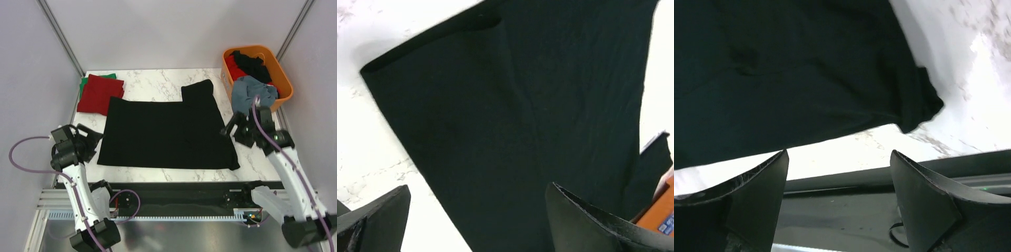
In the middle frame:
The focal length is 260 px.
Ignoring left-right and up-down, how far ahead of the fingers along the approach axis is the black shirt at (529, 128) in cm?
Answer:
roughly 15.4 centimetres
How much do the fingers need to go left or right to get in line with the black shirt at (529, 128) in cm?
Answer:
right: 6.4 centimetres
